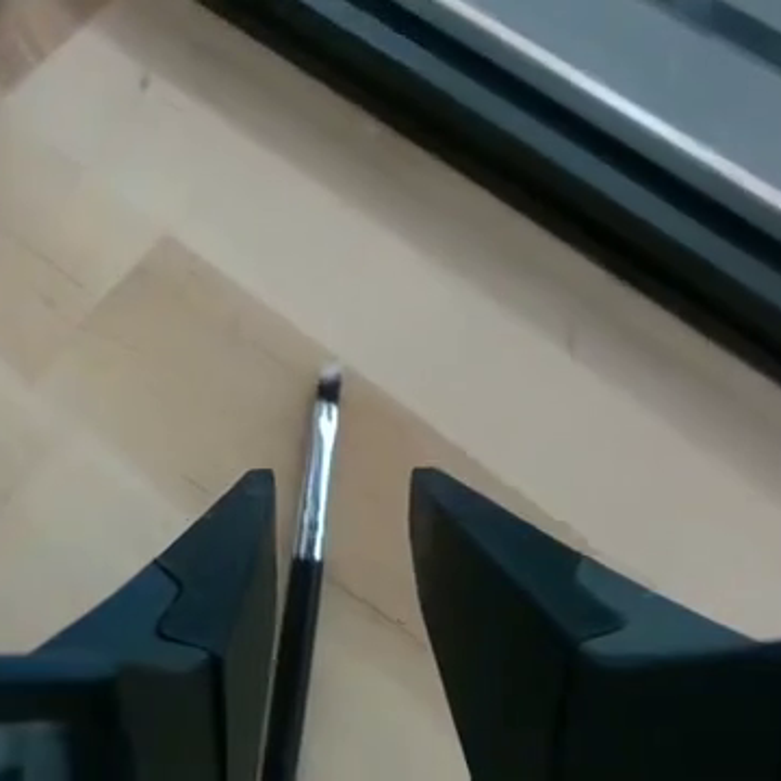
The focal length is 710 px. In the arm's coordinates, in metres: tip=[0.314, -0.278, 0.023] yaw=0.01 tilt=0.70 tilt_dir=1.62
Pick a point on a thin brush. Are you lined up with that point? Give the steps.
Thin brush: at (306, 543)
Spot straight below the gripper: (348, 530)
Offset right in the picture ≈ -0.007 m
Offset up in the picture ≈ -0.002 m
Picture right, in the arm's axes = (cos(yaw), sin(yaw)) = (cos(0.01), sin(0.01)) = (1.000, 0.010)
Picture up, in the arm's axes = (-sin(yaw), cos(yaw)) = (-0.010, 1.000)
Move = offset right × picture right + offset up × picture up = -0.007 × (1.000, 0.010) + (-0.002) × (-0.010, 1.000) = (-0.007, -0.002) m
Target = tip + move = (0.314, -0.278) + (-0.007, -0.002) = (0.307, -0.280) m
Length of the move = √((-0.007)² + (-0.002)²) = 0.007 m
Lined up (within 0.02 m)? 0.007 < 0.02, so yes
